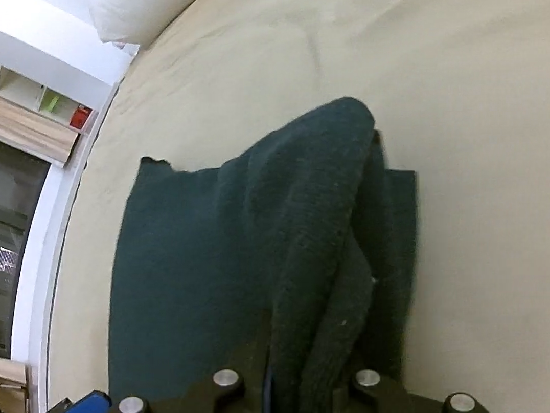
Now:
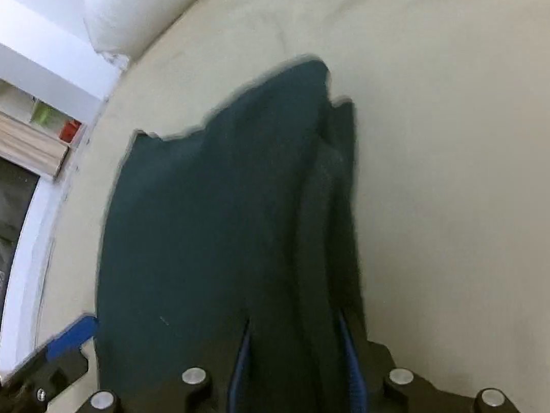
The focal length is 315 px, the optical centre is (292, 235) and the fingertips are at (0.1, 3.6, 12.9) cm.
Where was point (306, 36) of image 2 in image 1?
[341, 45]
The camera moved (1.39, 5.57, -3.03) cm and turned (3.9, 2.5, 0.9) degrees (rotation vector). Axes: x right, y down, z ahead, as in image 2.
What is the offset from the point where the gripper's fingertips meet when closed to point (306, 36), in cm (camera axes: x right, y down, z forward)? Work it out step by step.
Same point in image 1: (341, 45)
Lens distortion: too large to triangulate
Depth ≈ 24.1 cm
Right of the camera ≈ 1.2 cm
Down from the camera ≈ -17.8 cm
From the fingertips = (right, down, depth) - fingertips = (1.2, -17.8, 24.1) - (0.1, 3.6, 12.9) = (1.1, -21.4, 11.2) cm
Between the fingers? no
